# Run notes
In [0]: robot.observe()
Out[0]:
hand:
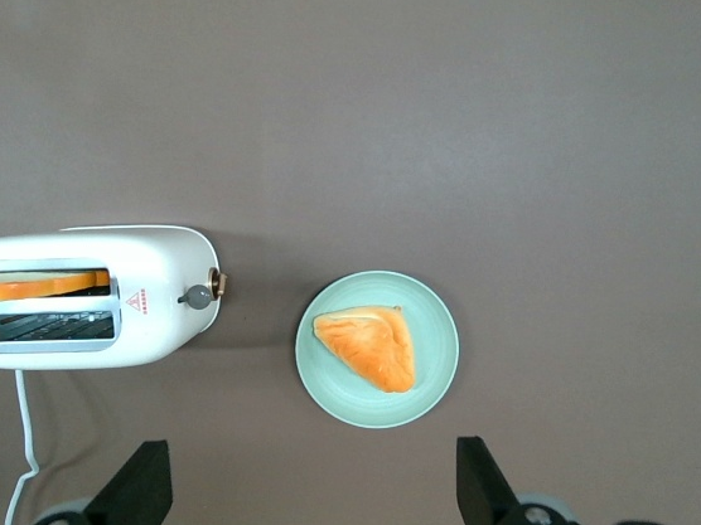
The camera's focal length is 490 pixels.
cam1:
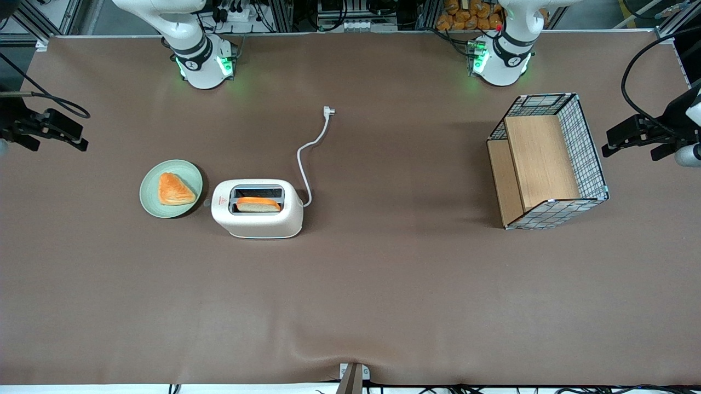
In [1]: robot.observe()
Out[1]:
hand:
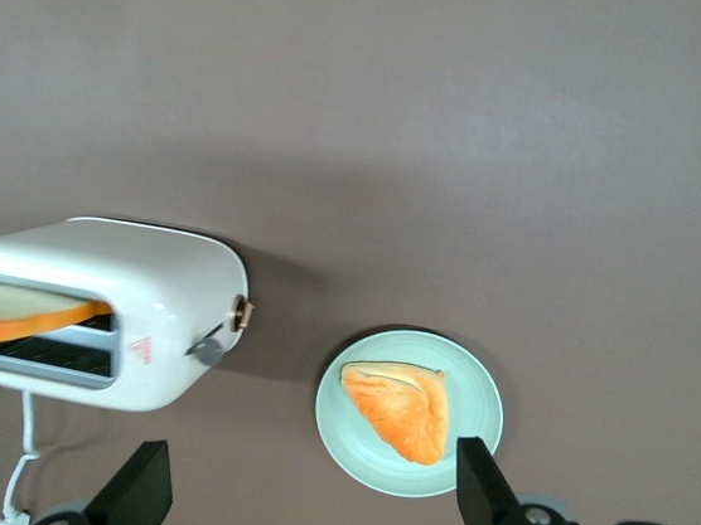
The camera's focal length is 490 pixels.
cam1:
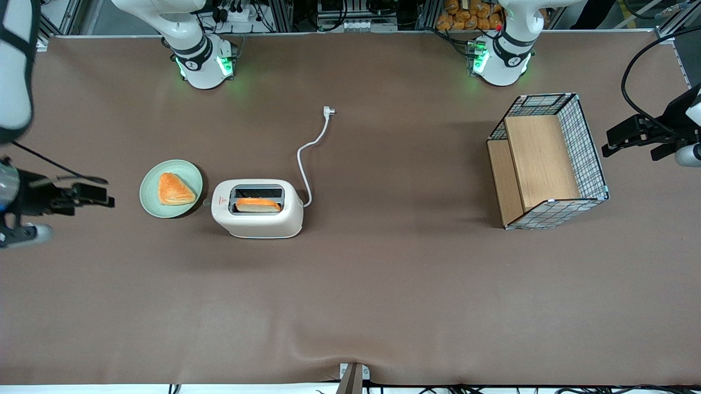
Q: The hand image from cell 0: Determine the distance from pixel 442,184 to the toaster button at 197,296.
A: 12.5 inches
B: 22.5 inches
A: A
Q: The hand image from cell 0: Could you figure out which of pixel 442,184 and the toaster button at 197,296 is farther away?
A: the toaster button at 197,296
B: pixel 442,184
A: B
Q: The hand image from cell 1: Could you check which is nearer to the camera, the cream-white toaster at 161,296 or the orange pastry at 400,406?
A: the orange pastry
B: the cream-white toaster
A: B
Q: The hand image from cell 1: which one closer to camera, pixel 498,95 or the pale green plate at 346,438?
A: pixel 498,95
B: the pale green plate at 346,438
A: A
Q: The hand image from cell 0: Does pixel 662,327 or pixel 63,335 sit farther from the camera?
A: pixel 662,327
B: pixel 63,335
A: A
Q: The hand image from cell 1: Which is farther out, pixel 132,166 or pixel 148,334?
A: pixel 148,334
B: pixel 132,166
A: B
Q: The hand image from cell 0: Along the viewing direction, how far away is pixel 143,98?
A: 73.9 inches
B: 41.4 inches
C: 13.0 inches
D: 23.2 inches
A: D
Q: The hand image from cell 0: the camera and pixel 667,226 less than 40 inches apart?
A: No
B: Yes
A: B
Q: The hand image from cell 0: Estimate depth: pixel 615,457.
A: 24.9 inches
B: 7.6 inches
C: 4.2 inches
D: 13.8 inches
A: A
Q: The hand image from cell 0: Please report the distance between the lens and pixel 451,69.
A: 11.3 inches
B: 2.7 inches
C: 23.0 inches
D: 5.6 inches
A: C
